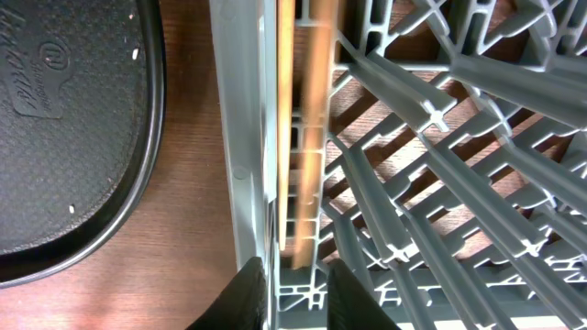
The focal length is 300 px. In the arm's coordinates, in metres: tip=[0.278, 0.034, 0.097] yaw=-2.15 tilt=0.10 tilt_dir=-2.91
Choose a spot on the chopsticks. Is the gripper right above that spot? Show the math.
Chopsticks: pixel (307, 137)
Spot straight below the gripper: (280, 155)
Offset right in the image ≈ 0.016 m
Offset up in the image ≈ 0.006 m
Image right, in the arm's axes = (cos(yaw), sin(yaw)) = (cos(-2.15), sin(-2.15)) = (-0.547, -0.837)
Image up, in the arm's axes = (-sin(yaw), cos(yaw)) = (0.837, -0.547)
Move = offset right × image right + offset up × image up = 0.016 × (-0.547, -0.837) + 0.006 × (0.837, -0.547) = (-0.004, -0.017) m
New position = tip + move = (0.278, 0.034) + (-0.004, -0.017) = (0.274, 0.017) m
Length of the move = √((-0.004)² + (-0.017)²) = 0.017 m
Lined up (within 0.02 m)? 0.017 < 0.02, so yes
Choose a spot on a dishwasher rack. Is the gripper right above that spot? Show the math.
Dishwasher rack: pixel (244, 137)
Spot straight below the gripper: (280, 155)
Offset right in the image ≈ -0.012 m
Offset up in the image ≈ 0.042 m
Image right, in the arm's axes = (cos(yaw), sin(yaw)) = (cos(-2.15), sin(-2.15)) = (-0.547, -0.837)
Image up, in the arm's axes = (-sin(yaw), cos(yaw)) = (0.837, -0.547)
Move = offset right × image right + offset up × image up = -0.012 × (-0.547, -0.837) + 0.042 × (0.837, -0.547) = (0.042, -0.013) m
New position = tip + move = (0.278, 0.034) + (0.042, -0.013) = (0.320, 0.021) m
Length of the move = √(0.042² + (-0.013)²) = 0.044 m
Lined up (within 0.02 m)? 0.044 ≥ 0.02, so no
